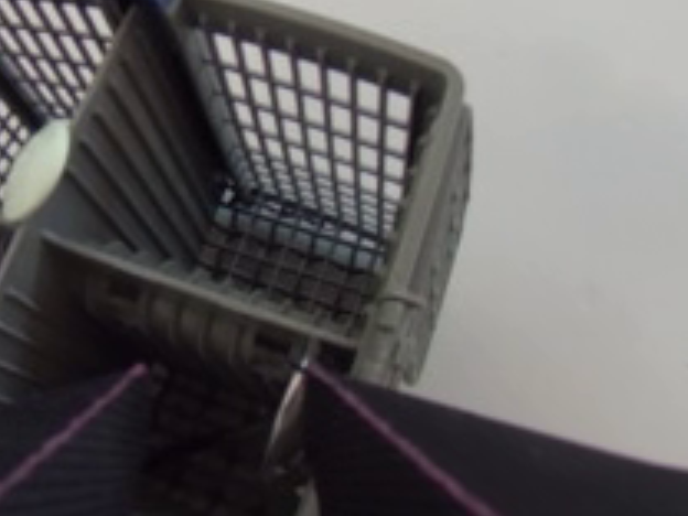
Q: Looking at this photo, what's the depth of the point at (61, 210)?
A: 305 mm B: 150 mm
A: B
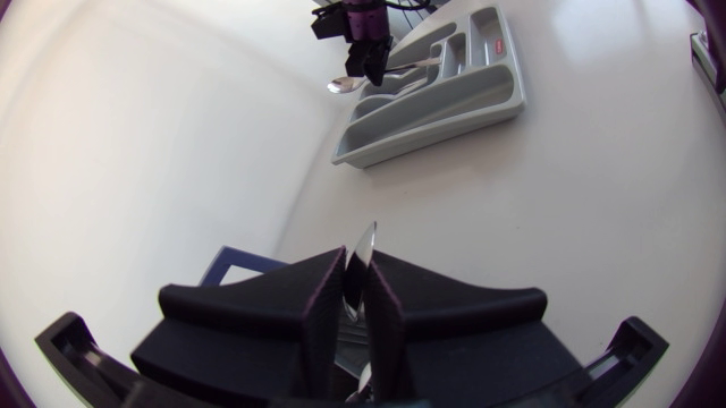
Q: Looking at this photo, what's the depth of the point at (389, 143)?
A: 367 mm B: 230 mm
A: A
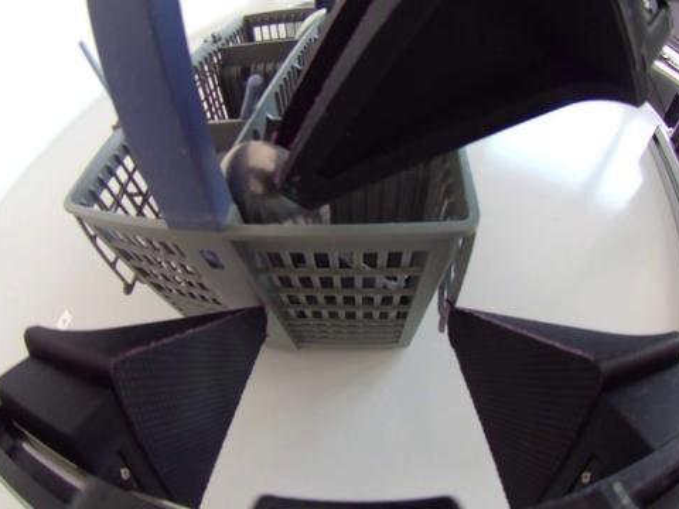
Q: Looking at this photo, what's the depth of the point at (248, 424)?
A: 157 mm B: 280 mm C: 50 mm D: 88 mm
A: A
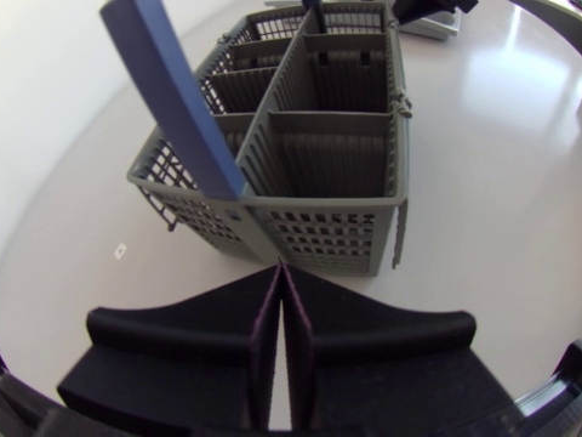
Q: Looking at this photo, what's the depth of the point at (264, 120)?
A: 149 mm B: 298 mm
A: A
